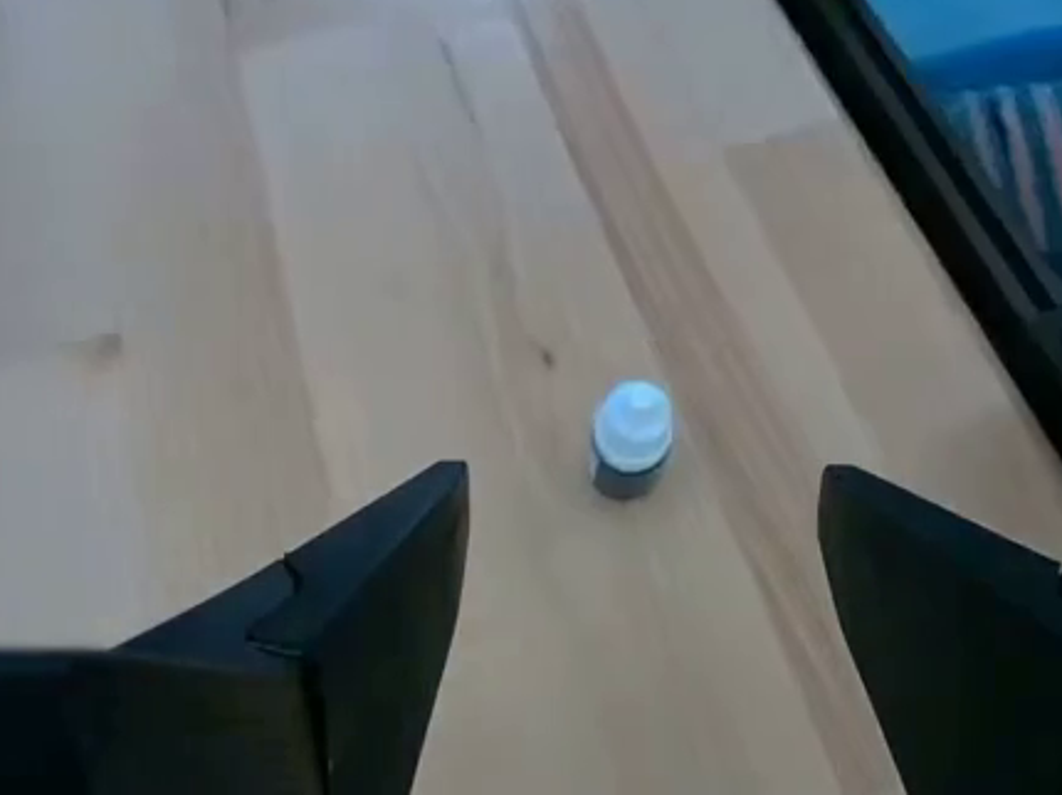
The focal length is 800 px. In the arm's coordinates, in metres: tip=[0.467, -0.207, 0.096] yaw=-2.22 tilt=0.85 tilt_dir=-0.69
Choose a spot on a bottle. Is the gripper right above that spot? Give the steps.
Bottle: pixel (631, 440)
Spot straight below the gripper: (596, 626)
Gap right in the image ≈ 0.006 m
Gap up in the image ≈ 0.032 m
Image right, in the arm's axes = (cos(yaw), sin(yaw)) = (cos(-2.22), sin(-2.22)) = (-0.605, -0.797)
Image up, in the arm's axes = (-sin(yaw), cos(yaw)) = (0.797, -0.605)
Move = gap right · image right + gap up · image up = 0.006 · (-0.605, -0.797) + 0.032 · (0.797, -0.605) = (0.022, -0.024) m
Goal = tip + move = (0.467, -0.207) + (0.022, -0.024) = (0.489, -0.231) m
Distance to move = √(0.022² + (-0.024)²) = 0.033 m
Lined up (within 0.02 m)? 0.033 ≥ 0.02, so no
